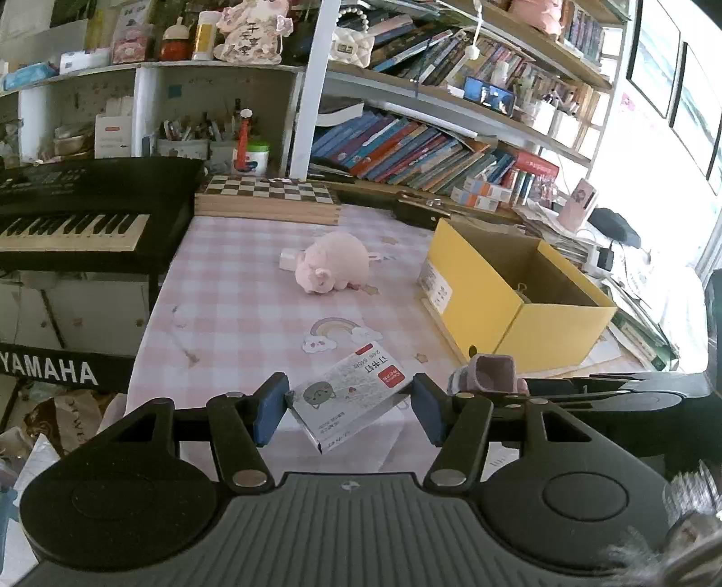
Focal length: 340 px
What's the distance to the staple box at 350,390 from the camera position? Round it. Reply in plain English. The staple box at 350,390 lies at roughly 0.14 m from the camera.
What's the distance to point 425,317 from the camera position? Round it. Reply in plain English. Point 425,317 lies at roughly 0.47 m from the camera.
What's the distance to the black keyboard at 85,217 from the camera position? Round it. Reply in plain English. The black keyboard at 85,217 lies at roughly 0.47 m from the camera.
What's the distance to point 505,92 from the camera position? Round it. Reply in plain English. Point 505,92 lies at roughly 0.71 m from the camera.
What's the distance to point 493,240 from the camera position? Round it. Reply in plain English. Point 493,240 lies at roughly 0.52 m from the camera.
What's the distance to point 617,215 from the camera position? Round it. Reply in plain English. Point 617,215 lies at roughly 1.23 m from the camera.
